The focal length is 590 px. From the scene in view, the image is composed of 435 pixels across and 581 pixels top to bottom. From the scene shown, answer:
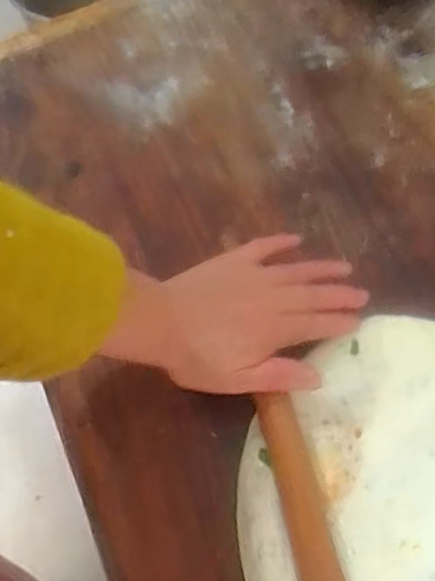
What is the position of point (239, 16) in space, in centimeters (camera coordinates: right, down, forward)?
(2.6, -32.3, 66.7)

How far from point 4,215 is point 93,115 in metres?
0.333

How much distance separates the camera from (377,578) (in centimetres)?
39.7

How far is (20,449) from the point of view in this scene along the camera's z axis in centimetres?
133.5

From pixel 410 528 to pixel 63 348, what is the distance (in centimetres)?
25.2

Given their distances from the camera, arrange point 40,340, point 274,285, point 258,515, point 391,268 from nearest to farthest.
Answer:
point 40,340 < point 258,515 < point 274,285 < point 391,268

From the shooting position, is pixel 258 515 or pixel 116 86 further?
pixel 116 86

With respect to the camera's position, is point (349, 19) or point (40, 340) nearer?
point (40, 340)

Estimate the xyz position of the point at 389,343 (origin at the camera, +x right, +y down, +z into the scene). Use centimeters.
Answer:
(13.1, 3.9, 45.8)

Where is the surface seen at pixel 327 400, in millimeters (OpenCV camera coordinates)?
(81, 79, 445)

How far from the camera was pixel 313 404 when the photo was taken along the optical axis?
446 millimetres

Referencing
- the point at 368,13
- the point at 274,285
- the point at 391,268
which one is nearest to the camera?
the point at 274,285

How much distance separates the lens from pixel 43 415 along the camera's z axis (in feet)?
4.419

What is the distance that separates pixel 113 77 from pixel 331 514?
1.620 ft

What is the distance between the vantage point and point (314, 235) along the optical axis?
0.526 metres

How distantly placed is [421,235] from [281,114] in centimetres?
18.9

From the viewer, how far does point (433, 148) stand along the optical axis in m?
0.547

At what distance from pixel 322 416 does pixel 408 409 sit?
0.062 m

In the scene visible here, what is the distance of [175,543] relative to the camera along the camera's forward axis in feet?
1.407

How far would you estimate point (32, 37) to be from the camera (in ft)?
2.266

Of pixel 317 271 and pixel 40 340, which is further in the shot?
pixel 317 271

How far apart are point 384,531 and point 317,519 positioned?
0.043m

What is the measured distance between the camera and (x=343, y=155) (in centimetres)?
55.9
